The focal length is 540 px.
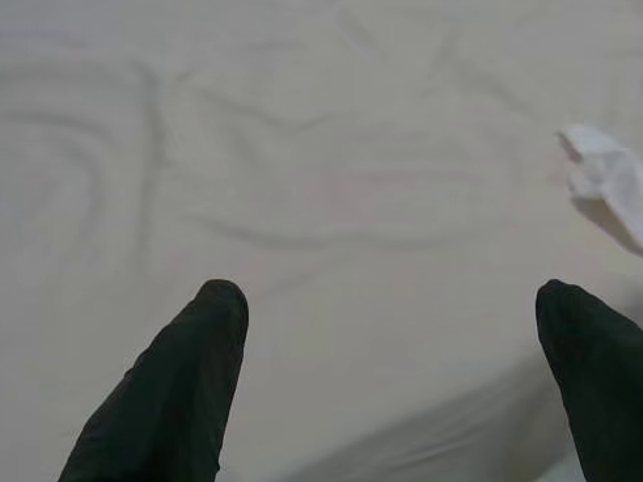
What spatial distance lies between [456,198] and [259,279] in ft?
0.586

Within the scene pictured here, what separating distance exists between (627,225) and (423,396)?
0.691ft

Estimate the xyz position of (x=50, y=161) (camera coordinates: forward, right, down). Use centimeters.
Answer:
(55.4, -27.7, -8.1)

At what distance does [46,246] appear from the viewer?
1.612 feet

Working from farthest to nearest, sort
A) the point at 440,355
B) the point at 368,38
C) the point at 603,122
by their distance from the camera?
the point at 368,38
the point at 603,122
the point at 440,355

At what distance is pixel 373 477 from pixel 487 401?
0.336 ft

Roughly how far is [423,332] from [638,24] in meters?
0.401

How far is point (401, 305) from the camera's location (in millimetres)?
407

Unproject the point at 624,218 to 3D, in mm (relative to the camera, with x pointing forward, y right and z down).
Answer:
(412, 239, -18)

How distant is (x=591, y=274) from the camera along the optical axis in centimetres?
39.7

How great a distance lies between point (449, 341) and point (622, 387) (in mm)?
326

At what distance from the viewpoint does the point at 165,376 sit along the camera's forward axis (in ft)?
0.234

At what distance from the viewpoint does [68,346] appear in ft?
1.412

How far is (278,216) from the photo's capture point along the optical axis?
18.47 inches

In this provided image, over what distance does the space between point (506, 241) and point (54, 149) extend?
1.504 feet

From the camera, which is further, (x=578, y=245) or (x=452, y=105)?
(x=452, y=105)

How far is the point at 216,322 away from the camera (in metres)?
0.089

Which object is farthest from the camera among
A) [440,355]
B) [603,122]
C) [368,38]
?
[368,38]

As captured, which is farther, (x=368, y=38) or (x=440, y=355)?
(x=368, y=38)

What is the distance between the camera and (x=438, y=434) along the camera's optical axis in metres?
0.390

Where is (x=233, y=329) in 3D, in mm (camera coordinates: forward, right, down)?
(96, -16, 16)

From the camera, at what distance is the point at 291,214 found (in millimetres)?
468

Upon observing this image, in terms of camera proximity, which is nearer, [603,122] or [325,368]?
[325,368]
